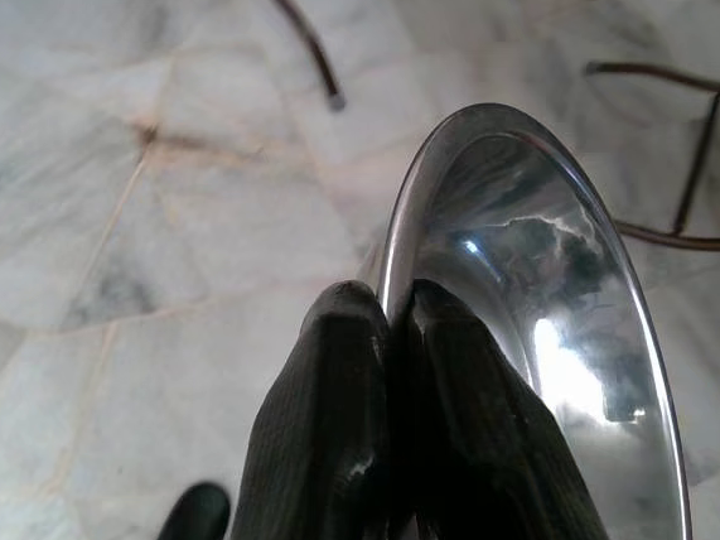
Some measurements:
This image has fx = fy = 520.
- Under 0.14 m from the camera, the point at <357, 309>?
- yes
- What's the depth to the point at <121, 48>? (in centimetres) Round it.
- 82 cm
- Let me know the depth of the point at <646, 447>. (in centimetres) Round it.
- 21 cm
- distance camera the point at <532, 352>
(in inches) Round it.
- 8 in
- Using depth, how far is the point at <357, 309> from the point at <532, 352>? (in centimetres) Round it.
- 16 cm
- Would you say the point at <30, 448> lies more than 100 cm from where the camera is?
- no
